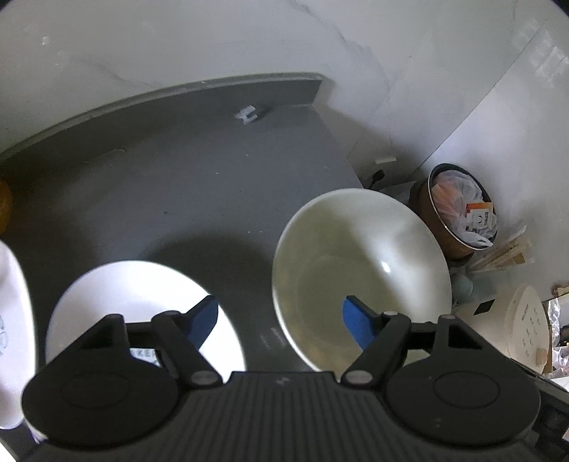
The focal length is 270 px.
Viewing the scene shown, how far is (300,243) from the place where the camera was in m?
0.215

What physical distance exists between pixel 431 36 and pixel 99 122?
49.2cm

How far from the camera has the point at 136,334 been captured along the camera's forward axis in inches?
3.31

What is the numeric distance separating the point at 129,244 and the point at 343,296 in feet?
0.713

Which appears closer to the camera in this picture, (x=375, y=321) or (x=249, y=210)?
(x=375, y=321)

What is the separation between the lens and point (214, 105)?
11.49 inches

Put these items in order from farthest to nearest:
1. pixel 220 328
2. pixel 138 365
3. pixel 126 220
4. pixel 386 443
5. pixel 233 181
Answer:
1. pixel 233 181
2. pixel 126 220
3. pixel 220 328
4. pixel 138 365
5. pixel 386 443

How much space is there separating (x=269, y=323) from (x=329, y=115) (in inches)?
14.12

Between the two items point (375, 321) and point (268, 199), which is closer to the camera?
point (375, 321)

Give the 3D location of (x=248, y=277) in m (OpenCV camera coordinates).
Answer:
(-0.031, 0.038, 0.242)

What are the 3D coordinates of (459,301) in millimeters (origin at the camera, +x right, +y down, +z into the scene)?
(432, 160, 527)

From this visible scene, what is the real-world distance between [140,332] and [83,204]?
233mm

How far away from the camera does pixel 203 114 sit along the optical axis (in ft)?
0.979

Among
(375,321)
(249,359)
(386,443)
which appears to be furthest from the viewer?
(249,359)

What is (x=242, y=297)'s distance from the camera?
0.233m

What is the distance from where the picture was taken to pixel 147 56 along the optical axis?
20.3 centimetres

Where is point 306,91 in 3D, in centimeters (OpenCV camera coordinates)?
(3.3, -20.1, 32.9)

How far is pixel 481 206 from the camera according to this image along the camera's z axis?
0.497m

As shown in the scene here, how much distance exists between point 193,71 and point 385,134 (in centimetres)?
45.0

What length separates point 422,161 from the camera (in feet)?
2.581

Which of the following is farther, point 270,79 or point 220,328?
point 270,79

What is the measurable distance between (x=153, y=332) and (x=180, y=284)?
4.68 inches

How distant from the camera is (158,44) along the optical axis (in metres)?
0.196
